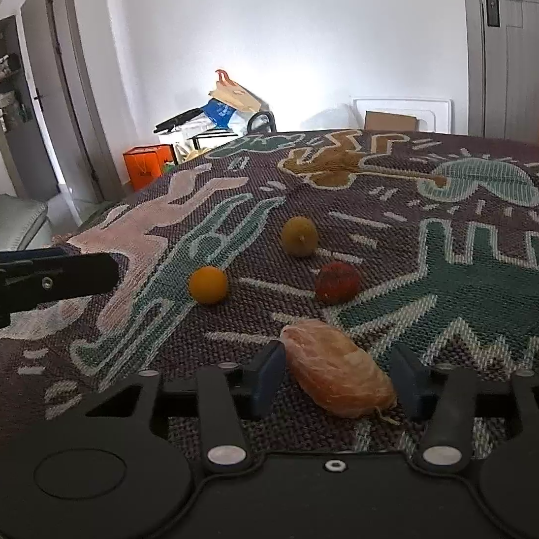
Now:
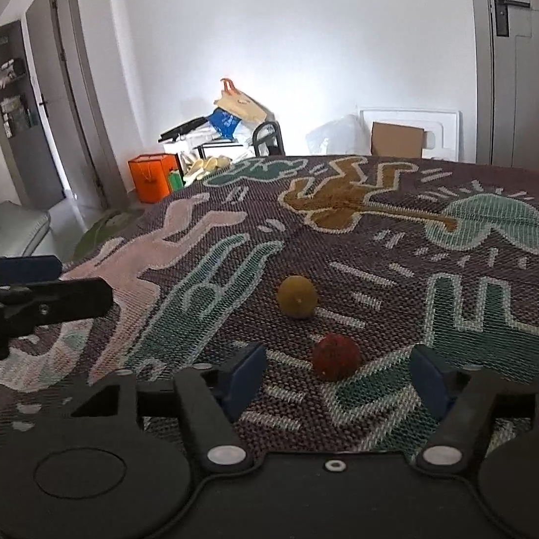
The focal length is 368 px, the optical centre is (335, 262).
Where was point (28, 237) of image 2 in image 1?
[26, 227]
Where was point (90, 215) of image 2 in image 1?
[85, 208]
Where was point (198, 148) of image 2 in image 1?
[192, 139]
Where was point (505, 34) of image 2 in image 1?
[496, 24]
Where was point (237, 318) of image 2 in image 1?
[243, 259]
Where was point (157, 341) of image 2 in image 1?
[165, 284]
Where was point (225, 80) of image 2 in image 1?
[220, 72]
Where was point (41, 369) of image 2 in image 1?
[49, 318]
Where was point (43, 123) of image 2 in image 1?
[38, 117]
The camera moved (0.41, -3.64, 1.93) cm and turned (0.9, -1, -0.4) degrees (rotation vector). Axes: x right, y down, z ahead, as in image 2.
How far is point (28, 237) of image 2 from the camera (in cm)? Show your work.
In image 1: (26, 227)
Lens distortion: too large to triangulate
Estimated depth ≈ 110.0 cm
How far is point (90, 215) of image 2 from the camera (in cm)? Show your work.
In image 1: (85, 208)
Lens distortion: too large to triangulate
Estimated depth ≈ 258.3 cm
